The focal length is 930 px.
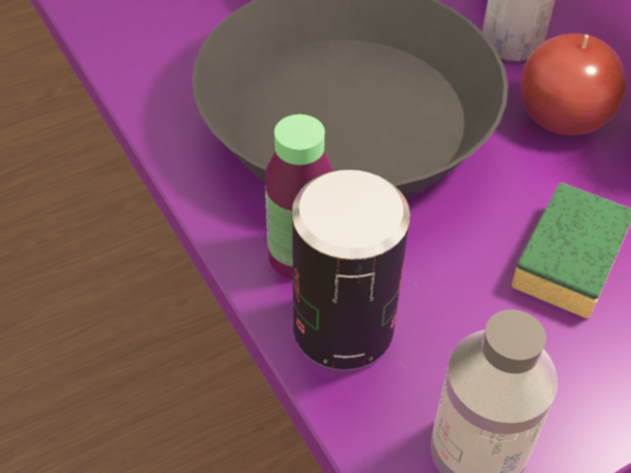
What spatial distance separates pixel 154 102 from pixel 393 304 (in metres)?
0.301

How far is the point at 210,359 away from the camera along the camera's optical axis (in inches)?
56.73

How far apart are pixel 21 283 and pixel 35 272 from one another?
30mm

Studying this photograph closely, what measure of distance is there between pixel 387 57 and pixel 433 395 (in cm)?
32.5

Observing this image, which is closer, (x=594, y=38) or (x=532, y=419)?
(x=532, y=419)

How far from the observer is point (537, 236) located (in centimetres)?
62.9

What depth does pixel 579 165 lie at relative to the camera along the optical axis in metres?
0.712

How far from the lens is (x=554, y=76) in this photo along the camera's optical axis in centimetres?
68.4

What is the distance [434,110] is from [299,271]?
10.33 inches

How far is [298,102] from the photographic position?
29.43 inches

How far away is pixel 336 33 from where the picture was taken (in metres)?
0.797

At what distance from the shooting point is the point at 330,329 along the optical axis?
21.80 inches

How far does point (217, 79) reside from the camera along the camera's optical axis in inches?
28.84

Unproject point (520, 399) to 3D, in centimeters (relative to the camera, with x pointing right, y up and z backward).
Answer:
(10.4, -8.3, -47.0)

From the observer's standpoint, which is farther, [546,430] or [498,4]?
[498,4]

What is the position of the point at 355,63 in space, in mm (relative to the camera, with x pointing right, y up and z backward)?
(34, 146, -779)

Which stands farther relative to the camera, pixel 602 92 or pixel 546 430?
pixel 602 92
